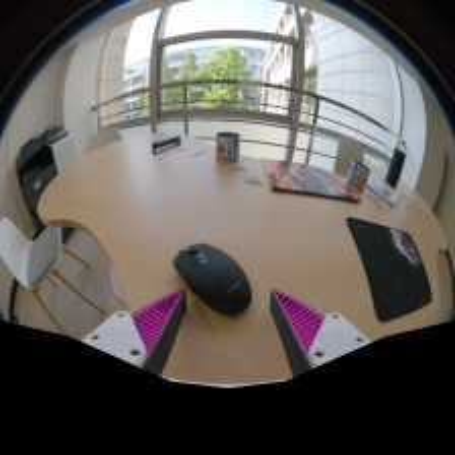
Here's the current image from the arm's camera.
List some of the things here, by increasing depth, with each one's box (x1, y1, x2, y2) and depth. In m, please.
1. black computer mouse: [173, 244, 252, 315]; 0.189 m
2. red magazine: [262, 158, 362, 201]; 0.452 m
3. white chair: [85, 128, 122, 154]; 1.055 m
4. white chair: [333, 136, 364, 177]; 1.150 m

